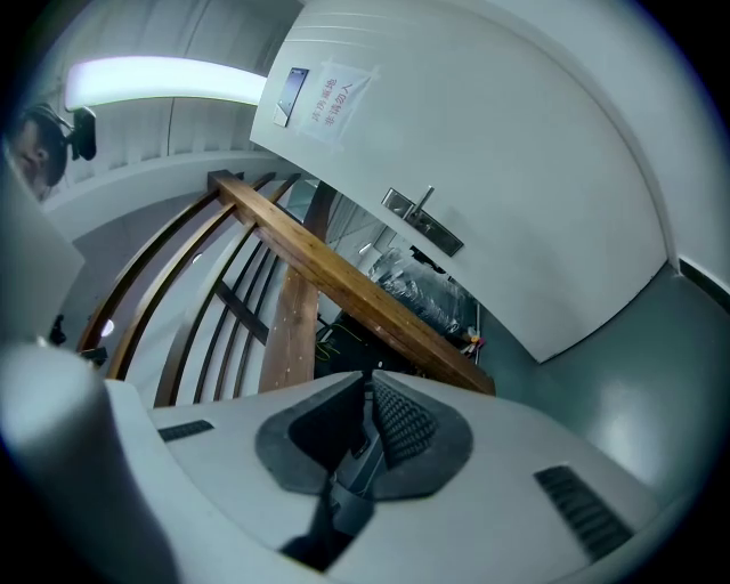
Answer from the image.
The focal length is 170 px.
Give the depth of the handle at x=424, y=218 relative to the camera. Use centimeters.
I'd say 60.4 cm.
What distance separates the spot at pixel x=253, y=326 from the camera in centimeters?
178.7 cm or so.
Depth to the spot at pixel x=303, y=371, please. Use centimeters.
62.1 cm.
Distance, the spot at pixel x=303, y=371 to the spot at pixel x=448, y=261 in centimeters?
Just about 72.6 cm.
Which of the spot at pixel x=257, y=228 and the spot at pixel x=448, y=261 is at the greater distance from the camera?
I think the spot at pixel x=257, y=228.
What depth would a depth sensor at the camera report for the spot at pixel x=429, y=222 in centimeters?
I'd say 60.6 cm.
